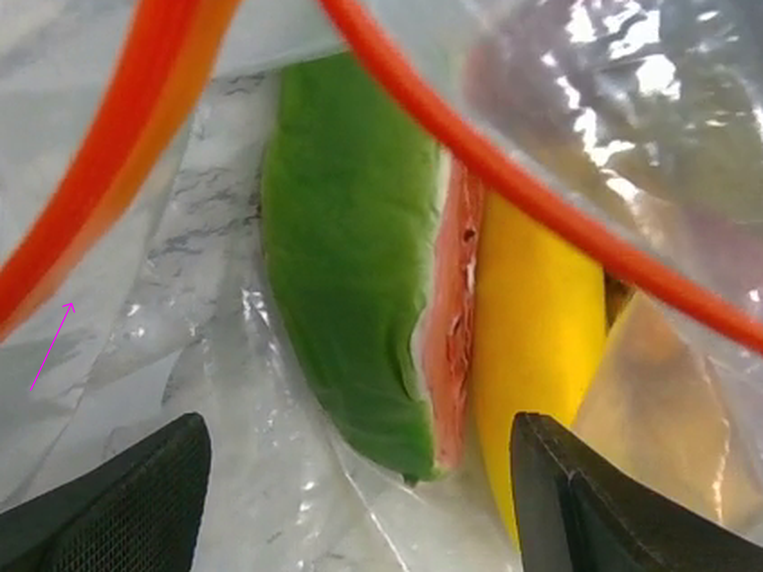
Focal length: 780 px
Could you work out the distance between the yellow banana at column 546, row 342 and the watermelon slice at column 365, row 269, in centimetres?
6.3 centimetres.
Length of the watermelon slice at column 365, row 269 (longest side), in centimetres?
8.1 centimetres.
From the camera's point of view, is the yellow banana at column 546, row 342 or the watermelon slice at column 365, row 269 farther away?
The yellow banana.
